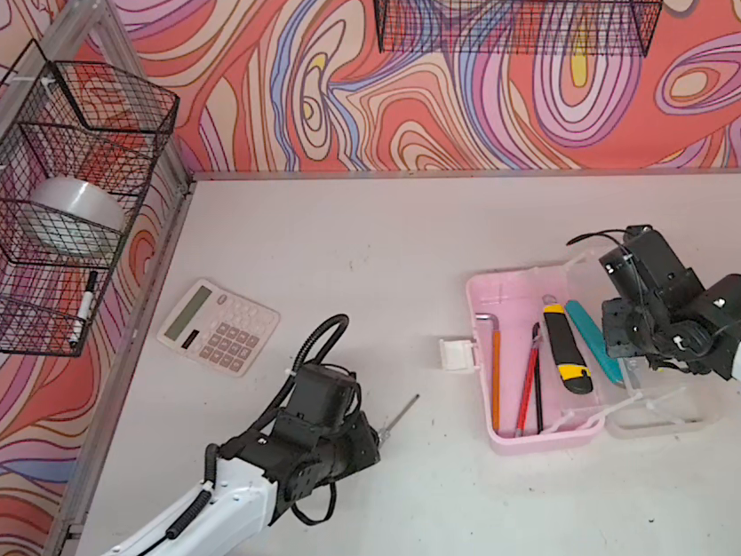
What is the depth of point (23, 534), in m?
0.812
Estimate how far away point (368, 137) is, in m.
1.218
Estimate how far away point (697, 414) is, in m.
0.926
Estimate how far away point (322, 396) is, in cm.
67.8
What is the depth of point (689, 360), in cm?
57.4
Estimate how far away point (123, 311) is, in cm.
107.7
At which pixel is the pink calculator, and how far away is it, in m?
(214, 324), 0.999 m
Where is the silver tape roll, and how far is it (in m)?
(64, 201), 0.749 m
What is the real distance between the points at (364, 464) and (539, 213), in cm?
66.1
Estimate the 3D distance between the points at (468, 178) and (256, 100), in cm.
41.4
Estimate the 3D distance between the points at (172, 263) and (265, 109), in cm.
31.2
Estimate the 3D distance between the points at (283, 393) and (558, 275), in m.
0.463
